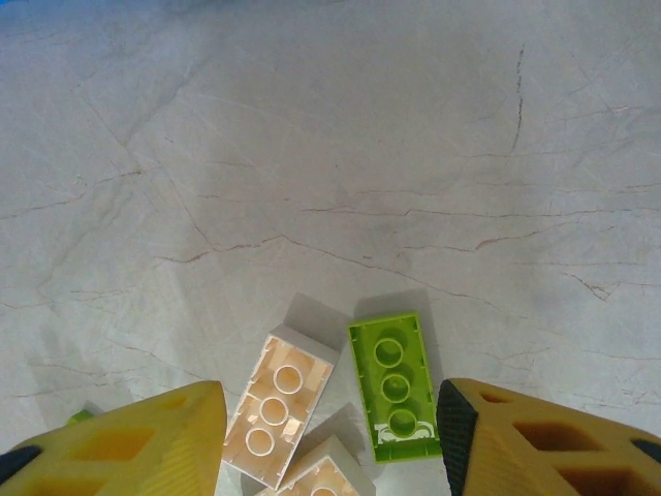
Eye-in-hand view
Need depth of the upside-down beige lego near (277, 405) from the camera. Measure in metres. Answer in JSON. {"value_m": 0.179}
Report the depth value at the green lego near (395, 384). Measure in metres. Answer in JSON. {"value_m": 0.181}
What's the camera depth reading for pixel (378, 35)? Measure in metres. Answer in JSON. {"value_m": 0.186}
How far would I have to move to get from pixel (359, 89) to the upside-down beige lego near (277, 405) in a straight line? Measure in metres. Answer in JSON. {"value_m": 0.148}
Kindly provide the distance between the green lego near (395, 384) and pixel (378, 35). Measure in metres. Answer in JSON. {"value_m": 0.159}
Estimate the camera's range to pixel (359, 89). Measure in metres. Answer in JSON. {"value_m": 0.188}
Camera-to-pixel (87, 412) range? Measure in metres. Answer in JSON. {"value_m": 0.216}
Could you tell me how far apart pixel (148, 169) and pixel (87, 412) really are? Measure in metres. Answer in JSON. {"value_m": 0.134}
